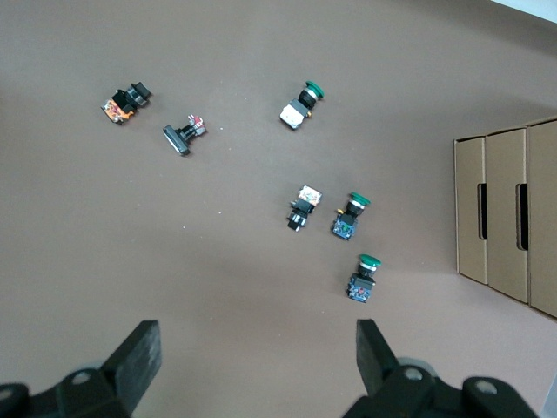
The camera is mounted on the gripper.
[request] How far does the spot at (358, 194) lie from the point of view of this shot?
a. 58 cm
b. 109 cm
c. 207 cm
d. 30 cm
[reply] a. 58 cm
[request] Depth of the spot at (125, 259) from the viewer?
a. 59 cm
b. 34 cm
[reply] a. 59 cm
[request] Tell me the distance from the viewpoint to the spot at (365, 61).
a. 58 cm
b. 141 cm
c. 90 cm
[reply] a. 58 cm
